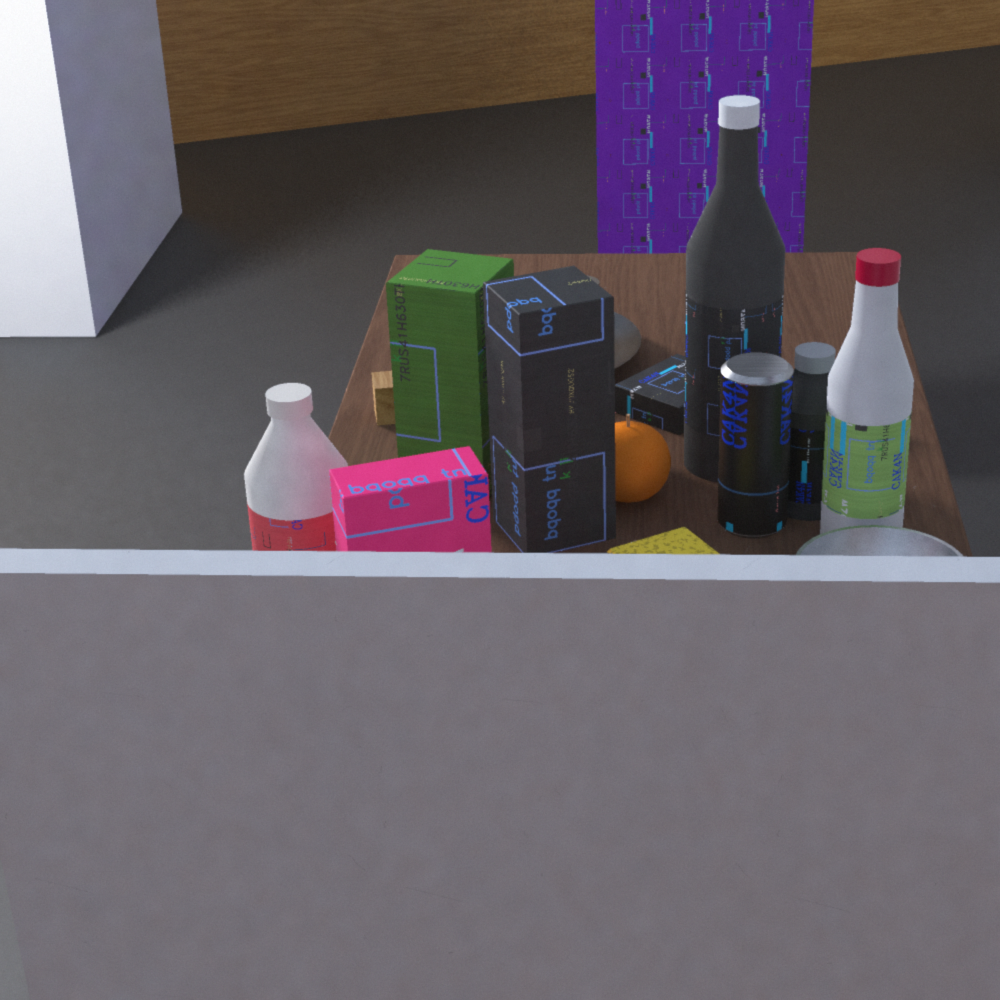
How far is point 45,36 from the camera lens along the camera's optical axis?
3300 mm

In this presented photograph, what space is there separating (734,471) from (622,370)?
0.328 metres

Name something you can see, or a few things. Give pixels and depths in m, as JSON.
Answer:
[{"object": "box", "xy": [441, 352], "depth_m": 1.404}]

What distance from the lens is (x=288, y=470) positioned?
3.926ft

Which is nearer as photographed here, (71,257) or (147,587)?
(147,587)

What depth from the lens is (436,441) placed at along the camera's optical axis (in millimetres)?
1444

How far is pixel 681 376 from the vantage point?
159.0 centimetres

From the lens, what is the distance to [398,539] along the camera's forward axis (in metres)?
1.132

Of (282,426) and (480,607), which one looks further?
(282,426)

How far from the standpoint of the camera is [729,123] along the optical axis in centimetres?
135.6

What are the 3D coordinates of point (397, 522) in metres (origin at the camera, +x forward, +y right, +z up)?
(1.126, -0.063, -0.014)

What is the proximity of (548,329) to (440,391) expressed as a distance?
0.504 feet

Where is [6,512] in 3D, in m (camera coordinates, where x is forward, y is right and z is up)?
(2.951, -0.795, -0.020)

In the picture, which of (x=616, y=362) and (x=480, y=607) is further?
(x=616, y=362)

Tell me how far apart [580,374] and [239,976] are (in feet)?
1.947

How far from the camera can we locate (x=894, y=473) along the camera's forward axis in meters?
1.315

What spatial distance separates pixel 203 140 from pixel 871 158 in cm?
168.9

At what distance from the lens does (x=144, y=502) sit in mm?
2964
